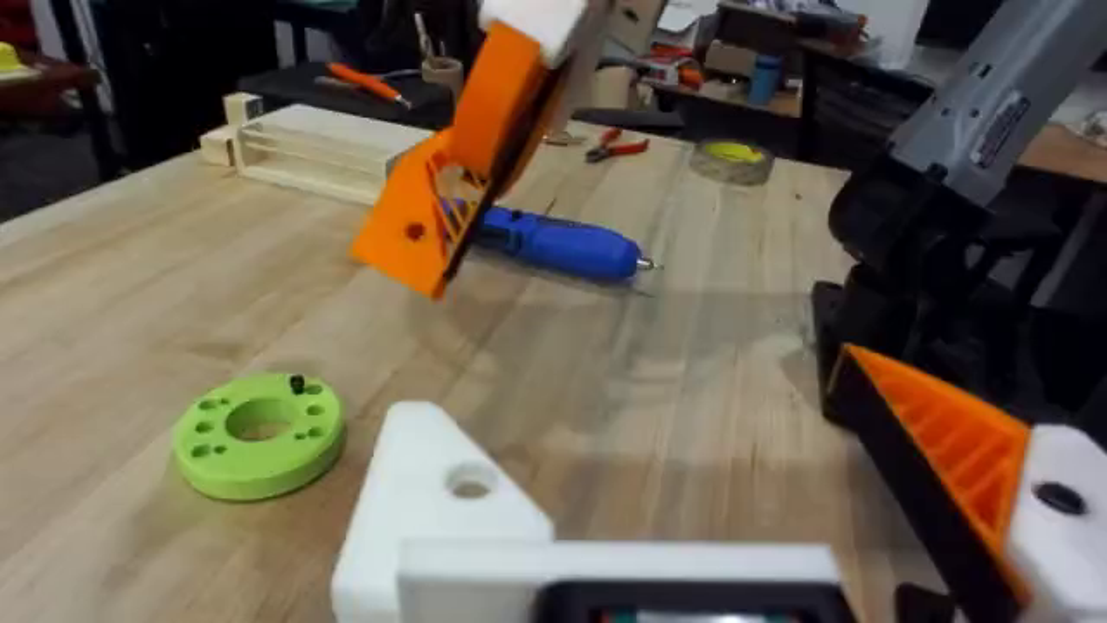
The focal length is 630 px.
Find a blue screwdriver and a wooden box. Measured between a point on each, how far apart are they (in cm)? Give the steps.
Blue screwdriver: at (563, 243), depth ≈ 54.7 cm
Wooden box: at (320, 147), depth ≈ 66.4 cm
Gap in the image plane ≈ 27.7 cm
Depth gap = 66.4 − 54.7 = 11.7 cm
Straight-line distance = √(gap in the image plane² + depth gap²) = √(27.7² + 11.7²) = 30.1 cm
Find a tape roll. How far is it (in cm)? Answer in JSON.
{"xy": [735, 160], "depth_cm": 81.0}
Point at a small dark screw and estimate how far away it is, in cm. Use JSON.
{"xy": [298, 385], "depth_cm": 37.4}
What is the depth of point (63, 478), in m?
0.335
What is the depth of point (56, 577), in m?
0.289
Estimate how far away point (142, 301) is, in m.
0.476
